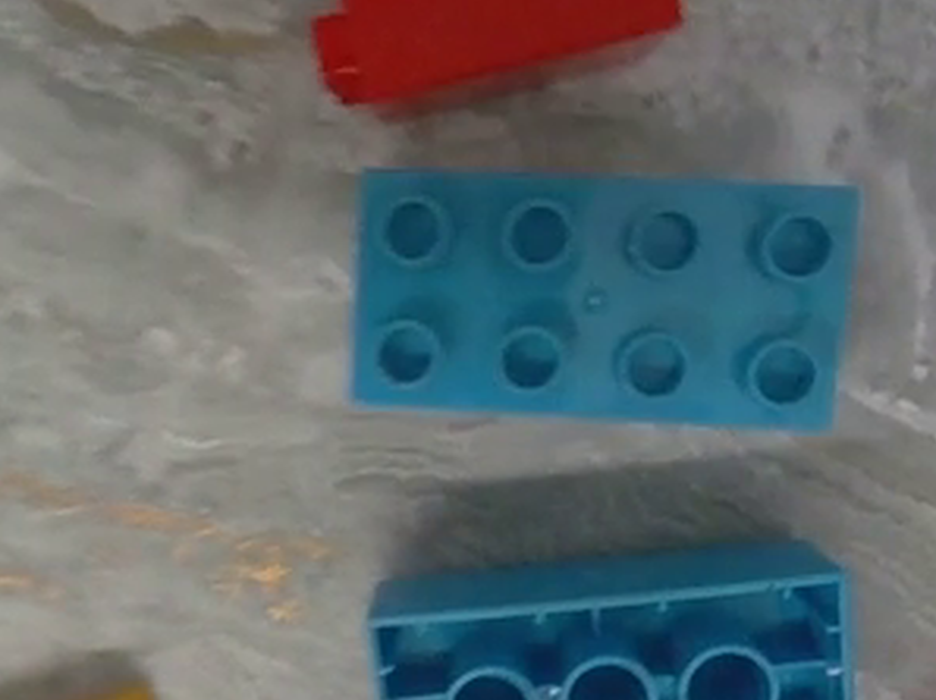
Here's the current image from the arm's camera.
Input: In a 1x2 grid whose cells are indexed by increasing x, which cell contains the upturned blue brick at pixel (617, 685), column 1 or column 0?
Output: column 1
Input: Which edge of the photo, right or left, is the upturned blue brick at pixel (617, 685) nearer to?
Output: right
